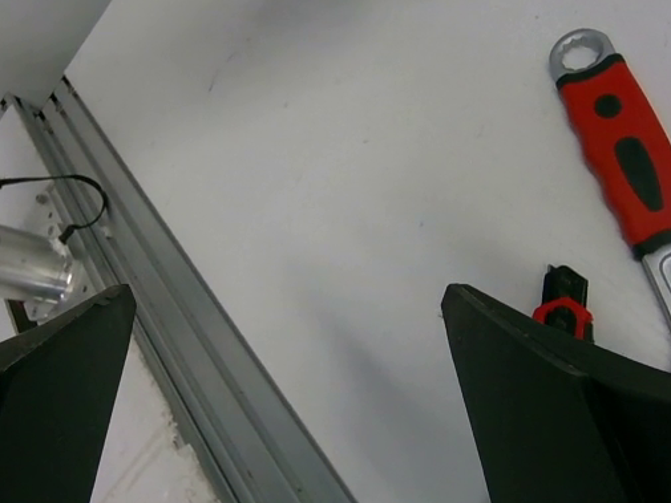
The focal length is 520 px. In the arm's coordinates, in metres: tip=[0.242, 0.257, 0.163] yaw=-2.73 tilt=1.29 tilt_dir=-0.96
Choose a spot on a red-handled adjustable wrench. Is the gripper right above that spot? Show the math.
Red-handled adjustable wrench: at (627, 151)
Going straight down, the gripper lands at: (473, 358)
Offset right in the picture ~ 0.093 m
Offset up in the picture ~ 0.090 m
Picture right, in the arm's axes = (cos(yaw), sin(yaw)) = (cos(-2.73), sin(-2.73)) = (-0.916, -0.400)
Picture up, in the arm's axes = (-sin(yaw), cos(yaw)) = (0.400, -0.916)
Move = offset right * picture right + offset up * picture up = 0.093 * (-0.916, -0.400) + 0.090 * (0.400, -0.916) = (-0.049, -0.120) m
New position = tip + move = (0.242, 0.257) + (-0.049, -0.120) = (0.193, 0.137) m
Distance to move = sqrt((-0.049)**2 + (-0.120)**2) = 0.130 m
Lined up (within 0.02 m)? 0.130 >= 0.02, so no
